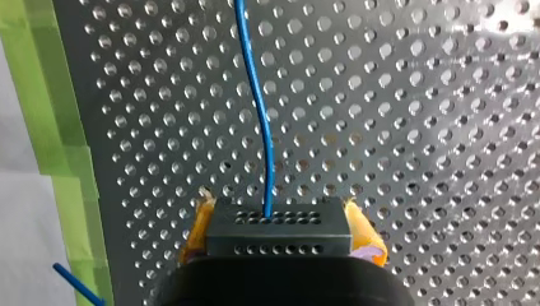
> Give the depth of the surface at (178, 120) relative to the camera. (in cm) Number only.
29.3
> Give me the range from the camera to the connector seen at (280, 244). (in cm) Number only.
10.4
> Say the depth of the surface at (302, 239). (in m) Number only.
0.104
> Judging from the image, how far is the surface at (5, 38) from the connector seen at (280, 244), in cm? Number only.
30.3
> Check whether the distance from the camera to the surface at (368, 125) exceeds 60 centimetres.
No.
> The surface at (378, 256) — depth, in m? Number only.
0.116
